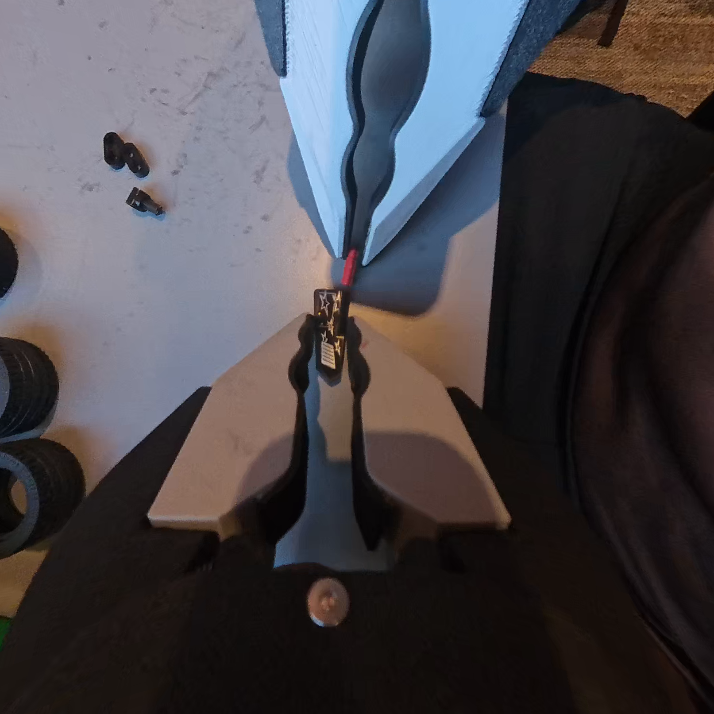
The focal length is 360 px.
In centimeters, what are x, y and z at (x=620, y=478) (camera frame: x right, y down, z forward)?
(13.9, 6.5, 20.3)

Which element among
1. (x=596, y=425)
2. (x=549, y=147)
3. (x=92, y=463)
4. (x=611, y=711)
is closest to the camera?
(x=611, y=711)

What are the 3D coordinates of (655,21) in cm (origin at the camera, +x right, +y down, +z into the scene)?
(67.8, -77.1, 86.6)

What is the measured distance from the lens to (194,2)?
0.523ft

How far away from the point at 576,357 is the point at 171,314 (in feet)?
0.778

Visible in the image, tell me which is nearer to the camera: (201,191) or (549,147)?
(201,191)

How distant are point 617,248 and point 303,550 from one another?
10.19 inches

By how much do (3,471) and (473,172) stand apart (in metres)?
0.242

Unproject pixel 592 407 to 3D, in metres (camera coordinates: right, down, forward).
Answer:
(0.136, 0.030, 0.220)

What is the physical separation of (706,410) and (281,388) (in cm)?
18.4

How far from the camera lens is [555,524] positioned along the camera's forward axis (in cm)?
6.6

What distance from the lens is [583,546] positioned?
0.064m

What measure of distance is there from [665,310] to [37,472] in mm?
289

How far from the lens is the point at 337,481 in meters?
0.153

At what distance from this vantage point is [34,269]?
0.153 m

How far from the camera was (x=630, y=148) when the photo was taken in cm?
24.5

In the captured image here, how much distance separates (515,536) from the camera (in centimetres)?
6.4

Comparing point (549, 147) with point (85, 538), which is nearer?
point (85, 538)

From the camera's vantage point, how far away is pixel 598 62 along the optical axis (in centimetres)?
86.2

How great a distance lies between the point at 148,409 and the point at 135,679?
130 mm

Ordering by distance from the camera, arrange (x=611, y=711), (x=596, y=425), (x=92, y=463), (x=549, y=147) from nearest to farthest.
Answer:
(x=611, y=711), (x=92, y=463), (x=596, y=425), (x=549, y=147)

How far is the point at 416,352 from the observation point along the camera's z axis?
0.510 feet

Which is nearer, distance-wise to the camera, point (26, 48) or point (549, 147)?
point (26, 48)
